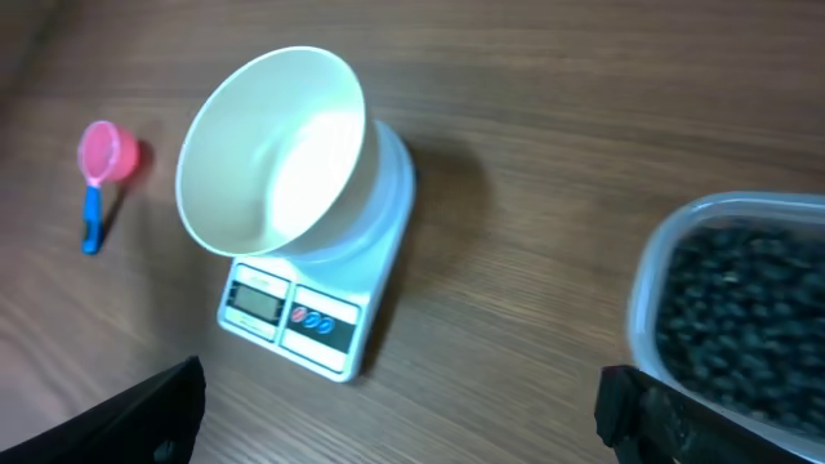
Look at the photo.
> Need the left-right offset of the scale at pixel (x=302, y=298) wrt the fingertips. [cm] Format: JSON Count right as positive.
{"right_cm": -9.1}
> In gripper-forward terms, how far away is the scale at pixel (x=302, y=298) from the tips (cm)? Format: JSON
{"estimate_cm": 22.4}
